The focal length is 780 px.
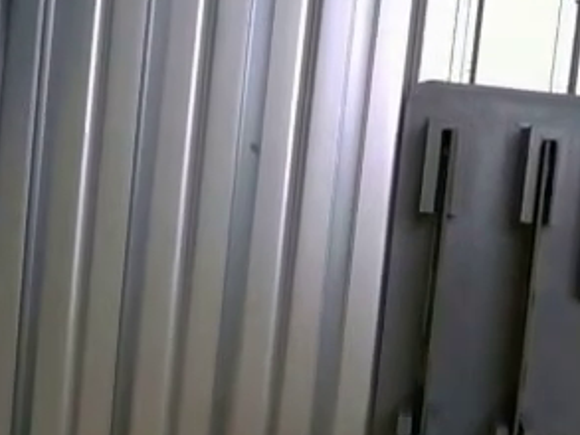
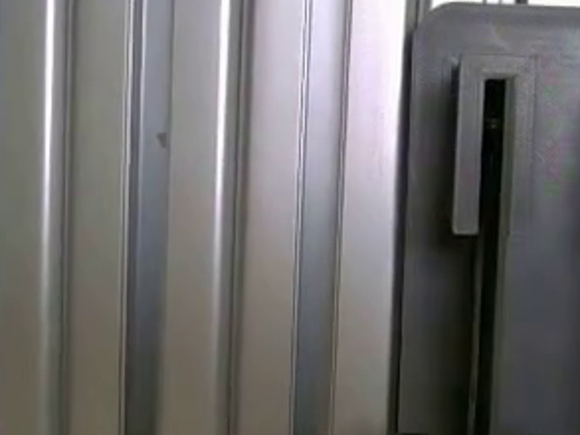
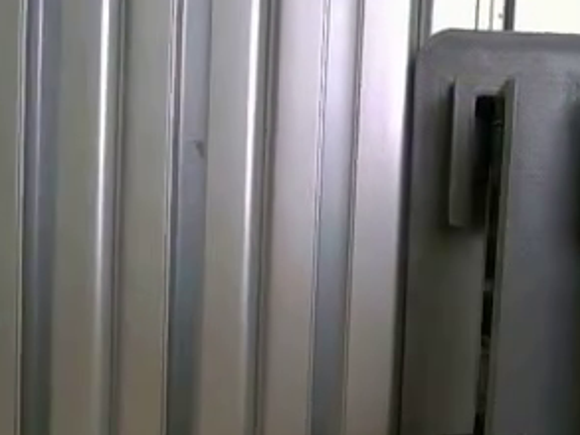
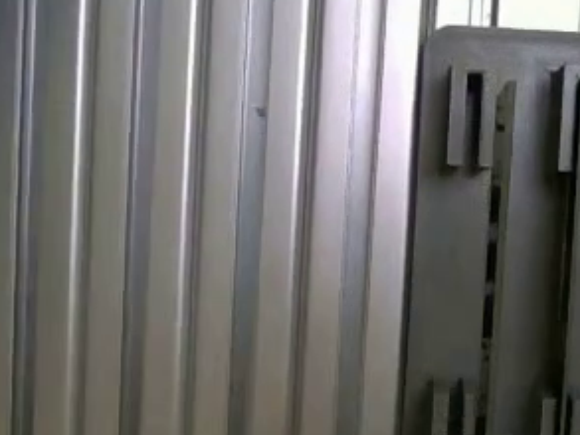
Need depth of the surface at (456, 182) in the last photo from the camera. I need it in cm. 26.9 cm
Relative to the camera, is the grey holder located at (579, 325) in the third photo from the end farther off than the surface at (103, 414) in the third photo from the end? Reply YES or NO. NO
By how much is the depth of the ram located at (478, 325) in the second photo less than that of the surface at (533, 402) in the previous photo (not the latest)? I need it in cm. 3.4 cm
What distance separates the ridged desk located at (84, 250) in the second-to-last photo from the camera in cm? 22.0 cm
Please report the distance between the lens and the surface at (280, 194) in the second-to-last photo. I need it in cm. 21.2 cm
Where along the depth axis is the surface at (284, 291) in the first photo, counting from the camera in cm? 31.1 cm
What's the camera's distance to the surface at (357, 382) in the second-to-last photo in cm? 20.9 cm
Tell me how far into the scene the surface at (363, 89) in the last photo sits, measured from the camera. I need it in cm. 28.1 cm
